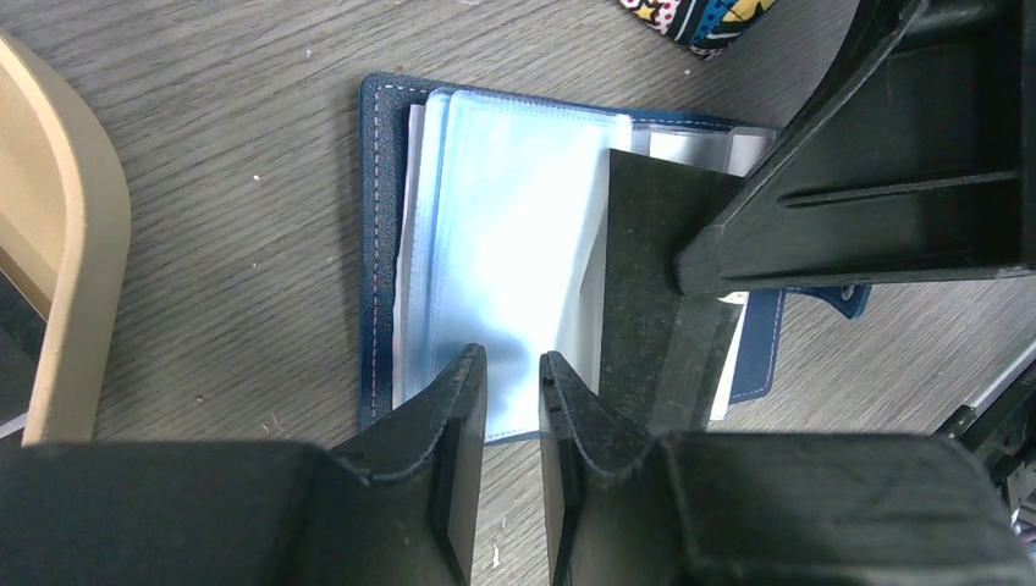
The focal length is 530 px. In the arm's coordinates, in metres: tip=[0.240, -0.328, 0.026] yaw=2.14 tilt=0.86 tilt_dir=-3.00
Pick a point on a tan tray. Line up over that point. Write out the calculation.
Tan tray: at (77, 253)
Where the gripper would land: (497, 353)
Gap right in the picture: about -0.087 m
Gap up in the picture: about 0.032 m
Picture right, in the arm's axes = (cos(yaw), sin(yaw)) = (cos(2.14), sin(2.14)) = (-0.539, 0.842)
Picture up, in the arm's axes = (-sin(yaw), cos(yaw)) = (-0.842, -0.539)
Move = gap right * picture right + gap up * picture up = -0.087 * (-0.539, 0.842) + 0.032 * (-0.842, -0.539) = (0.020, -0.091) m
Target = tip + move = (0.240, -0.328) + (0.020, -0.091) = (0.260, -0.419) m
Distance to move = sqrt(0.020^2 + (-0.091)^2) = 0.093 m
Lined up before moving (within 0.02 m)? 0.093 >= 0.02, so no
